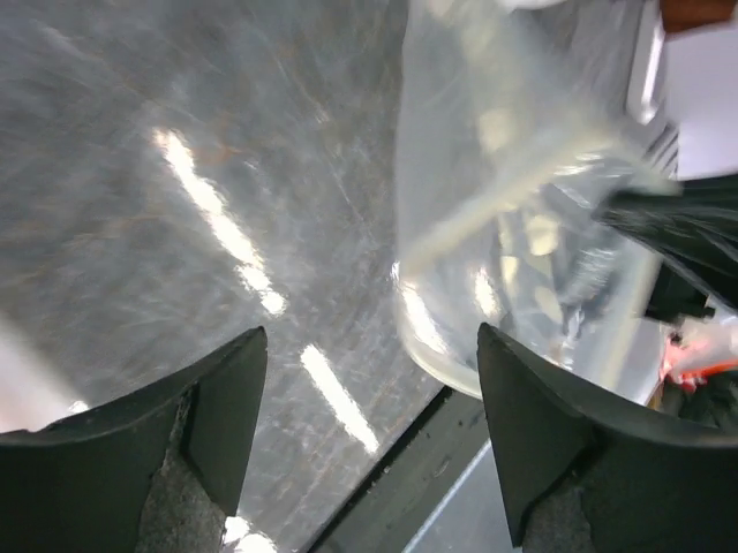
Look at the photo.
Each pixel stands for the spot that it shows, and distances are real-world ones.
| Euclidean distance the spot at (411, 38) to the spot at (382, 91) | 4.5 cm |
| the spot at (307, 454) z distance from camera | 34.8 cm |
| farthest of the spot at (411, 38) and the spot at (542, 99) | the spot at (542, 99) |
